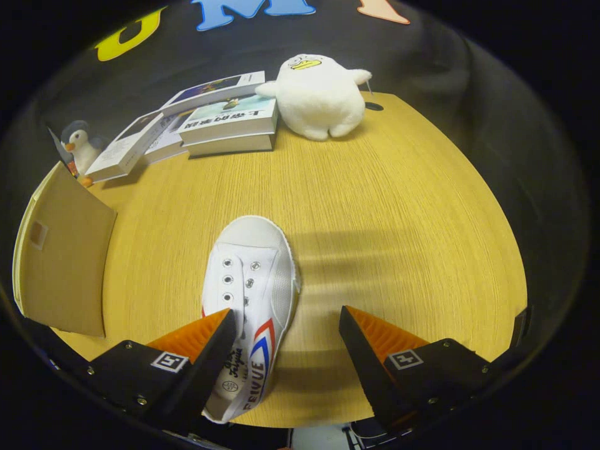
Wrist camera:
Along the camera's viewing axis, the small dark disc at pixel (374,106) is 40.9 cm out.
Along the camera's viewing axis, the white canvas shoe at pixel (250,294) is 16.5 cm out.
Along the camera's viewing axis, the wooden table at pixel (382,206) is 25.5 cm out.
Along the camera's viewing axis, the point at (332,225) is 24.7 cm out.
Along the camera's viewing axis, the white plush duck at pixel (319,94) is 25.2 cm out.
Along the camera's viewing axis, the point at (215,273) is 17.6 cm out.
